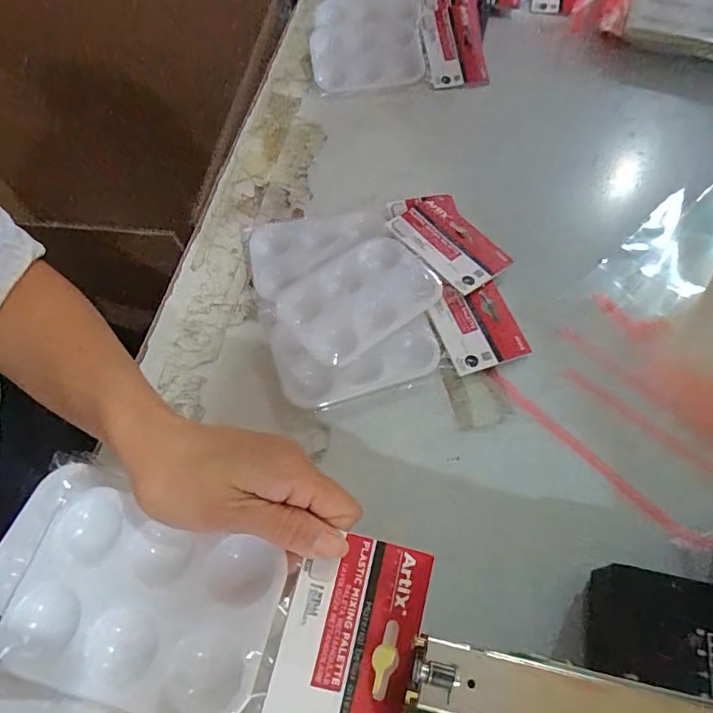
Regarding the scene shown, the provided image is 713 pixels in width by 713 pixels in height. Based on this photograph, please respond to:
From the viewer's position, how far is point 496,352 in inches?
14.93

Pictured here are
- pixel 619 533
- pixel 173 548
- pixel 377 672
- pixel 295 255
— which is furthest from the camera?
pixel 295 255

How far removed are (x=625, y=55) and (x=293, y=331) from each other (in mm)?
517

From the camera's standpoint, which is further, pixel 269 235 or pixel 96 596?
pixel 269 235

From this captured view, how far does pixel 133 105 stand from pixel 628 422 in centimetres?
86.8

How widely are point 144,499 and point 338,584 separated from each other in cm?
9.9

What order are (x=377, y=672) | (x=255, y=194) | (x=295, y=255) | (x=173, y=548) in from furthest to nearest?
(x=255, y=194) → (x=295, y=255) → (x=173, y=548) → (x=377, y=672)

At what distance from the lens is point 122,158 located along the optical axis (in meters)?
0.856

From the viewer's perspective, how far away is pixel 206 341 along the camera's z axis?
40.2 cm

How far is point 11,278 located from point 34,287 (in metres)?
0.012

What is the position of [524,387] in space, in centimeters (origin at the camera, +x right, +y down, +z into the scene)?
(13.2, 2.5, 37.1)

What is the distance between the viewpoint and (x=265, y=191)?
1.586 feet

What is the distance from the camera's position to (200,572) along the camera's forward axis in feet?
0.752

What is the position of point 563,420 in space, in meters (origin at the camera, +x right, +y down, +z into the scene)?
(0.158, 0.049, 0.358)

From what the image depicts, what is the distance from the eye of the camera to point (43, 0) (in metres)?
0.735

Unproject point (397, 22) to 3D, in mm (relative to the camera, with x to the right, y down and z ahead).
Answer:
(50, -391, 584)

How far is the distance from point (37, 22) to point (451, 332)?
2.633 ft

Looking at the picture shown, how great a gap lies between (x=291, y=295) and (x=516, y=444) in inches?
8.39

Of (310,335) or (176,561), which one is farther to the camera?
(310,335)

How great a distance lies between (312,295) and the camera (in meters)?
0.396

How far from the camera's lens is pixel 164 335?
409 mm

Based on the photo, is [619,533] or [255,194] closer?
[619,533]

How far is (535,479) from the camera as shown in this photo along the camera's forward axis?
13.27 inches
